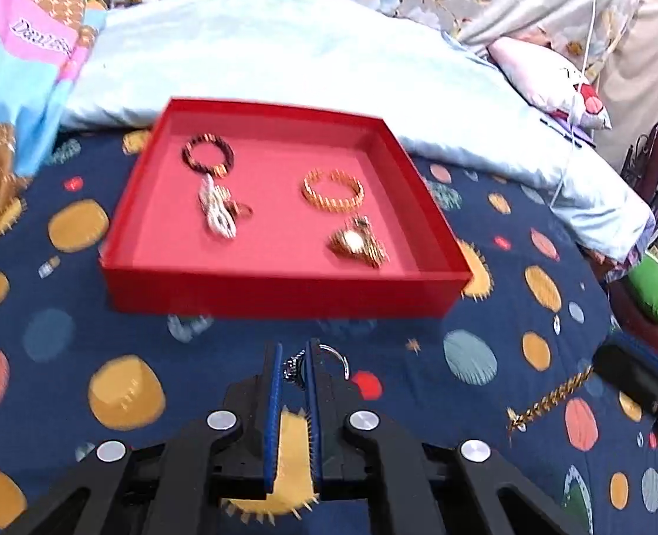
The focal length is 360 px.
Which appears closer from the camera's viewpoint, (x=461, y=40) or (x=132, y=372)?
(x=132, y=372)

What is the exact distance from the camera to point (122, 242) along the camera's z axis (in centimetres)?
20.9

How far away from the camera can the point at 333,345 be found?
234 mm

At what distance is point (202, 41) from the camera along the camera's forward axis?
50.6 cm

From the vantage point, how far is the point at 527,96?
85.3 centimetres

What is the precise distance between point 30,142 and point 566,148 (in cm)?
96.1

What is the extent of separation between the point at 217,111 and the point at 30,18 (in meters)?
0.37

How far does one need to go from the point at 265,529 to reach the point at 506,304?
26.7cm

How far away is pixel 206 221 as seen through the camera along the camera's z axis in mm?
281

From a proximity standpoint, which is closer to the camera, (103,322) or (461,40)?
(103,322)

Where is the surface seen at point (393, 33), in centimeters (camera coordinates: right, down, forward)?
(20.3, -66.8, 87.4)

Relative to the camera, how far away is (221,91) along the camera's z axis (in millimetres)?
383

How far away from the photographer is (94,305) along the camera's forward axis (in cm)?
20.5

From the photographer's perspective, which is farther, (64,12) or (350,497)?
(64,12)

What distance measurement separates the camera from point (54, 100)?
0.955 ft

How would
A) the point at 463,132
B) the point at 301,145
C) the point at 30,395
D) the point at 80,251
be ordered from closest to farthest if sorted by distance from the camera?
the point at 30,395, the point at 80,251, the point at 301,145, the point at 463,132

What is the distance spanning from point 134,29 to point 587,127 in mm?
1305

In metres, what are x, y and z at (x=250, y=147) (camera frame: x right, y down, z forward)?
(-0.083, -0.130, 0.368)

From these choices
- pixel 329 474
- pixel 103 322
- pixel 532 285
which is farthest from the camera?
pixel 532 285

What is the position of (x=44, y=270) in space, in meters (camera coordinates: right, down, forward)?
(-0.211, 0.004, 0.209)

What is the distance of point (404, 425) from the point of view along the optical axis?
0.680 ft

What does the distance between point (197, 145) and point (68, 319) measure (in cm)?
23.1

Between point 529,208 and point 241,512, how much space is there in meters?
0.49
